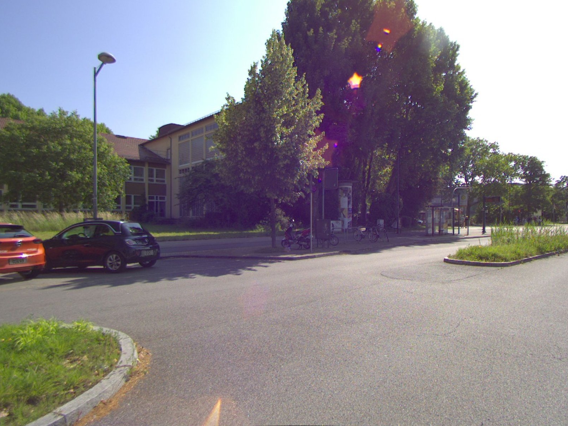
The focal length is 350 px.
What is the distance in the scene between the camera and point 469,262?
10067 mm

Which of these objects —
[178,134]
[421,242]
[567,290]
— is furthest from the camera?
[178,134]

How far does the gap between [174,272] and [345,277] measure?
4.45 meters

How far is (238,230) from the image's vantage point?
24763 millimetres

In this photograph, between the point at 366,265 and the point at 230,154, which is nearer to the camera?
the point at 366,265

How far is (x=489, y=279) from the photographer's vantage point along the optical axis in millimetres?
7672

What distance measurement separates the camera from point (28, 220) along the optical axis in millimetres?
22800

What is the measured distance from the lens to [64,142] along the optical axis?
26.4 m

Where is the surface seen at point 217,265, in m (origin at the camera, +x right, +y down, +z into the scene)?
(-2.06, 1.55, 10.96)

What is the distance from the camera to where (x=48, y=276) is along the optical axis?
9.16 metres

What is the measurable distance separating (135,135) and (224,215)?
1444 inches

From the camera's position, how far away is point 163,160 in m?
47.9

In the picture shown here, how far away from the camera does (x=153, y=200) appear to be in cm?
4775

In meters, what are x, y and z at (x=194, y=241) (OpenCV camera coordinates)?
(-4.66, 1.43, 18.49)

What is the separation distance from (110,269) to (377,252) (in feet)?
30.7

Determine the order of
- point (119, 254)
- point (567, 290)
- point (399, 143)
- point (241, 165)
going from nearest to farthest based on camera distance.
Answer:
point (567, 290)
point (119, 254)
point (241, 165)
point (399, 143)

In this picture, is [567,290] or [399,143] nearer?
[567,290]

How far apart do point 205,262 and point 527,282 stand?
8.68m

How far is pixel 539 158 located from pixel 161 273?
286ft

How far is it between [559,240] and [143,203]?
44037 millimetres

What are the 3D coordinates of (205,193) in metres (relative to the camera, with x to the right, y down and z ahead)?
(-6.48, -1.54, 29.31)

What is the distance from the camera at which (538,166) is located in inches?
2768

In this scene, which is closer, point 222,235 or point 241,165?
point 241,165
